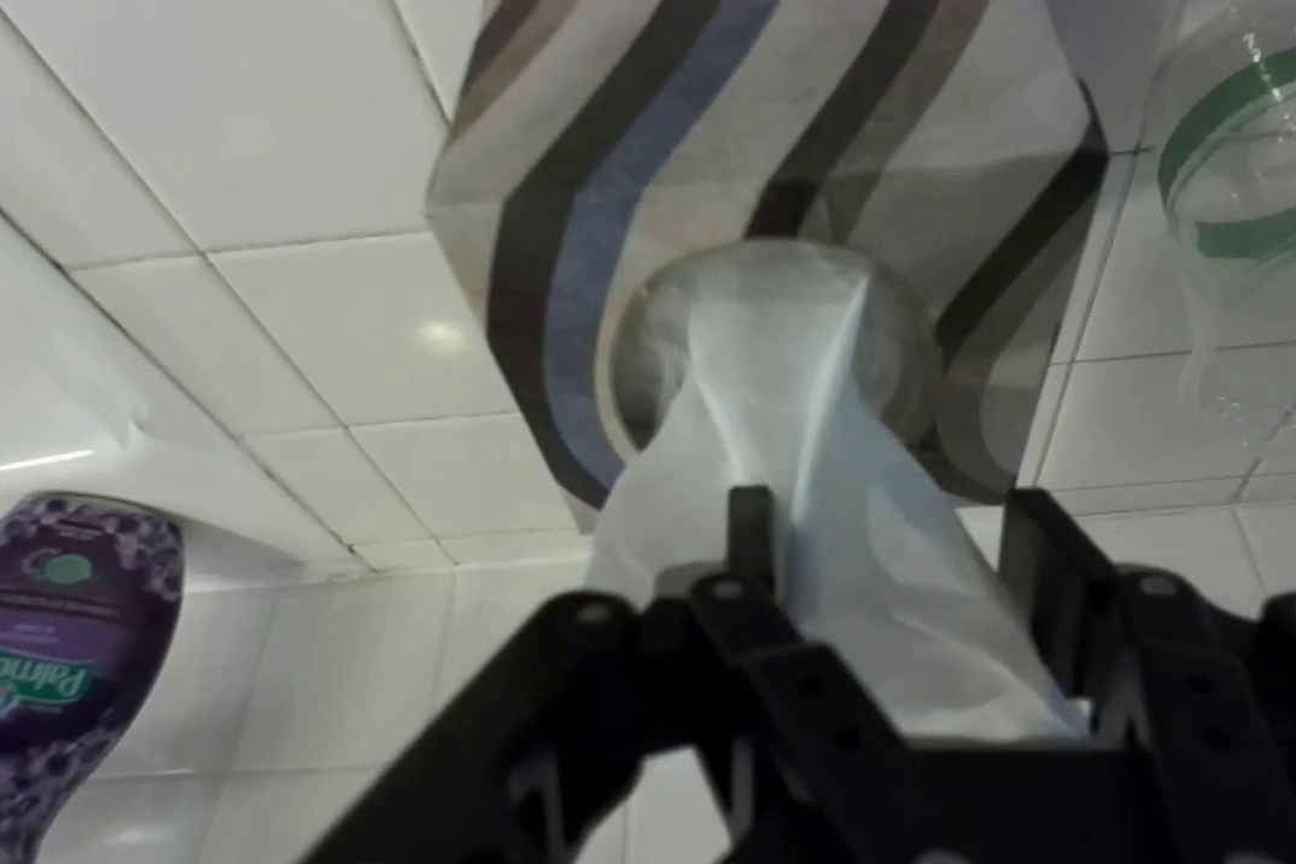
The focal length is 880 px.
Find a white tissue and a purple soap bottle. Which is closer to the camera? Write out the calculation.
White tissue: at (768, 395), depth ≈ 16.2 cm
Purple soap bottle: at (59, 648), depth ≈ 41.2 cm
Comparison: 16.2 < 41.2
Closer: white tissue
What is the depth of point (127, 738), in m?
0.49
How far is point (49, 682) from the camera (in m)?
0.40
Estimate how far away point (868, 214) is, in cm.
15.0
